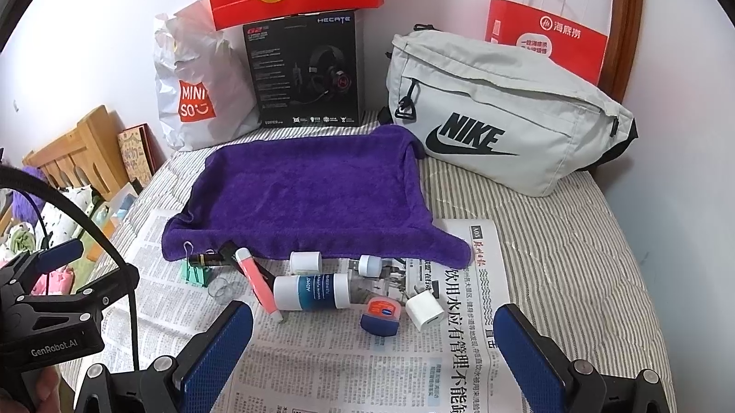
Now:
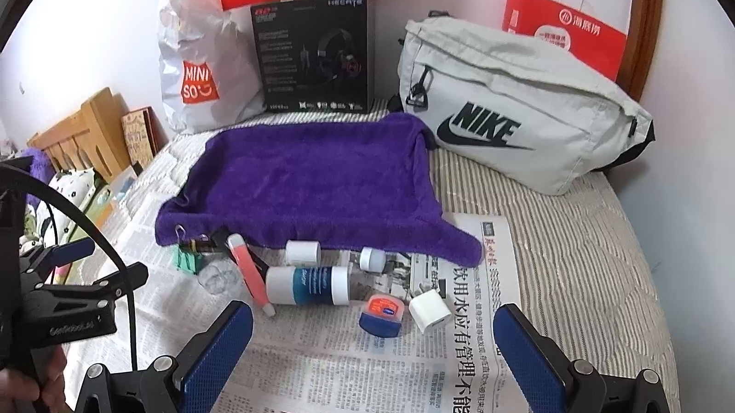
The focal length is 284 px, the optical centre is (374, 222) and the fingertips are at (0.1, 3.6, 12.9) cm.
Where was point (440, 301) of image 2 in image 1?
[434, 301]
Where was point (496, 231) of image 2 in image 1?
[484, 234]
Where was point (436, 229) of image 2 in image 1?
[428, 235]
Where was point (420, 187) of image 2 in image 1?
[411, 196]
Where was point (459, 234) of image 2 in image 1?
[449, 238]
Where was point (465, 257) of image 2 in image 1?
[456, 260]
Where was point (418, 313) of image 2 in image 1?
[414, 313]
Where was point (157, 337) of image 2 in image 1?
[172, 347]
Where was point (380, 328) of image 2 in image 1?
[379, 328]
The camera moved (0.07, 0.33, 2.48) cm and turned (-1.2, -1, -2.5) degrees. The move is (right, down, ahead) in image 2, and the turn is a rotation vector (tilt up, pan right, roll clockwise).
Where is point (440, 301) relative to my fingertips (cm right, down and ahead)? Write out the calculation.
In image 1: (434, 301)
Lens distortion: small
Corrected for the turn = (434, 301) rotated by (1.2, 1, 2.5) degrees = (435, 298)
Shift in x = 435 - 440 = -5 px, too small to triangulate
Depth by eye ≈ 23.5 cm
Right of the camera ≈ 5.8 cm
Down from the camera ≈ 6.9 cm
Offset = (right, down, depth) - fingertips = (5.8, 6.9, 23.5) - (0.1, 3.6, 12.9) = (5.7, 3.3, 10.6) cm
Between the fingers? no
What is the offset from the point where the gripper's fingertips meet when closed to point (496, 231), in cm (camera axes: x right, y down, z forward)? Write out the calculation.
In image 1: (484, 234)
Lens distortion: small
Corrected for the turn = (484, 234) rotated by (1.2, 1, 2.5) degrees = (489, 233)
Shift in x = 489 - 496 = -7 px, too small to triangulate
Depth by eye ≈ 30.6 cm
Right of the camera ≈ 14.2 cm
Down from the camera ≈ 1.0 cm
Offset = (right, down, depth) - fingertips = (14.2, 1.0, 30.6) - (0.1, 3.6, 12.9) = (14.1, -2.6, 17.7) cm
Between the fingers? no
